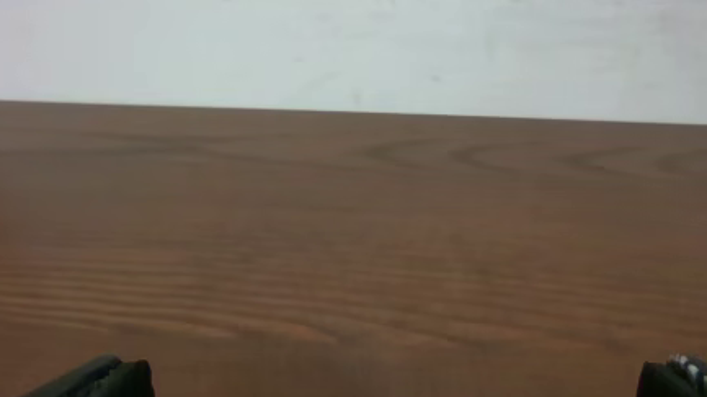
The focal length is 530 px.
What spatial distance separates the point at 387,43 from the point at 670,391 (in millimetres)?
528

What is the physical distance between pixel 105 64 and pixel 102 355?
41.3 centimetres

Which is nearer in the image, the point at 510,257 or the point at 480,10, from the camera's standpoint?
the point at 510,257

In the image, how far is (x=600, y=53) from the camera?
0.553 m

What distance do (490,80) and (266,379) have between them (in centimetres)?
41.7

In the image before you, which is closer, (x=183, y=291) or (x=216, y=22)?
(x=183, y=291)

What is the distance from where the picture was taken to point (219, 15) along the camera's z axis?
22.92 inches

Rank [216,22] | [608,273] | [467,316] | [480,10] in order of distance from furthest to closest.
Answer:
[216,22] → [480,10] → [608,273] → [467,316]

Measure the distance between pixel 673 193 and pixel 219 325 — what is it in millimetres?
399

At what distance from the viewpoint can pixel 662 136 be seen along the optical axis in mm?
554

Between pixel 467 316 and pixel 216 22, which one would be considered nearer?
pixel 467 316

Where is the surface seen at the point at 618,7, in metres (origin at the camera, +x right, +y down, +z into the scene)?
(0.274, -0.199, 0.527)

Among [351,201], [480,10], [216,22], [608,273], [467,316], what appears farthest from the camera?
[216,22]

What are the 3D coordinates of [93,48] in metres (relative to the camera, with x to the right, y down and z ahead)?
(-0.289, -0.168, 0.617)

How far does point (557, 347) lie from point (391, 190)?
0.206 meters

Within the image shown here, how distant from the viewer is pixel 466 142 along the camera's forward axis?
1.789ft

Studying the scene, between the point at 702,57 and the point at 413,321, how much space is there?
18.12 inches

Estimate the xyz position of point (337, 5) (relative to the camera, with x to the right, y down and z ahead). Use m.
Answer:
(-0.016, -0.203, 0.562)

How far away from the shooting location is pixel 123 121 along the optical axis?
0.606 m

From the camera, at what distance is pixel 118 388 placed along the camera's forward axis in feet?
0.310

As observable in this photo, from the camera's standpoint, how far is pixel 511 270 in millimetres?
372

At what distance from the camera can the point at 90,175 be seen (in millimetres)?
503

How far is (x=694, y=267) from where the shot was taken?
36.9cm
